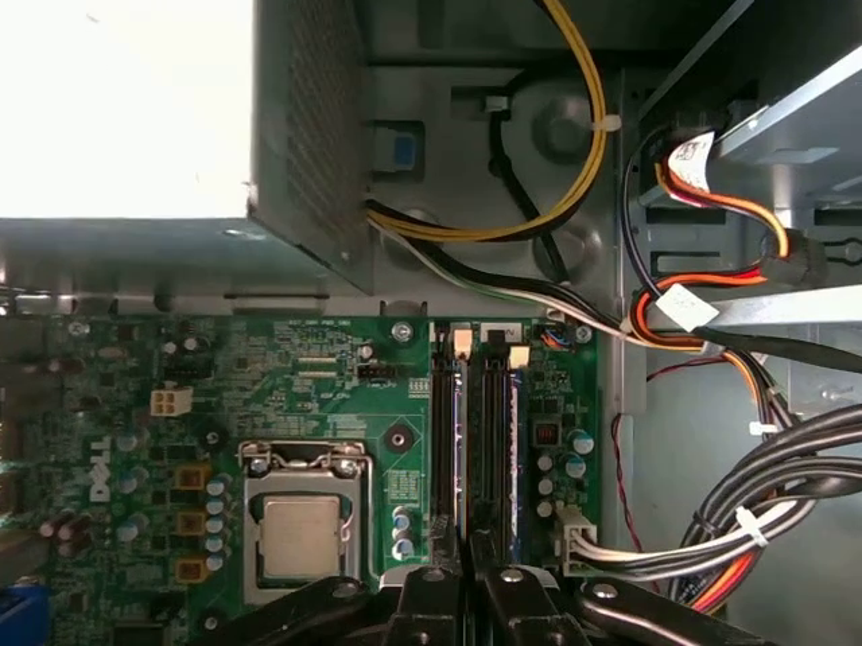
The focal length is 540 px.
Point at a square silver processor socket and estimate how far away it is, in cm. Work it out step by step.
Pixel: (303, 532)
Endpoints: (260, 538), (341, 538)
Span in the image = 341 - 260 = 81 px
True span ≈ 3.2 cm
Distance = focal length · true span / span in the image = 540 · 3.2 / 81 = 21.3 cm
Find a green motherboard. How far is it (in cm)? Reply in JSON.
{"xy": [311, 378], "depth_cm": 21.6}
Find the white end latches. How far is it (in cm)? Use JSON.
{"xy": [461, 341], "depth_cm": 20.1}
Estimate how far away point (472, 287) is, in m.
0.21
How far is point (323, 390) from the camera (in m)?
0.21
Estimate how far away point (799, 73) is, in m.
0.12
